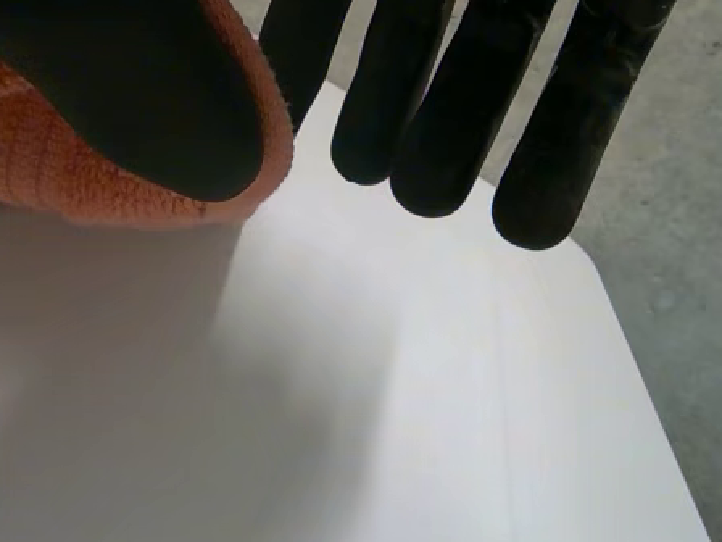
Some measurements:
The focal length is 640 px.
1. From the camera's point of view, is the surface at (55, 271) more than 40 cm away?
nope
2. From the camera's point of view, is the surface at (231, 441) more than 30 cm away?
nope
3. At what distance from the camera does the surface at (510, 410) appear? Roughly is fine. Reply in plain English.
It's roughly 30 cm from the lens.
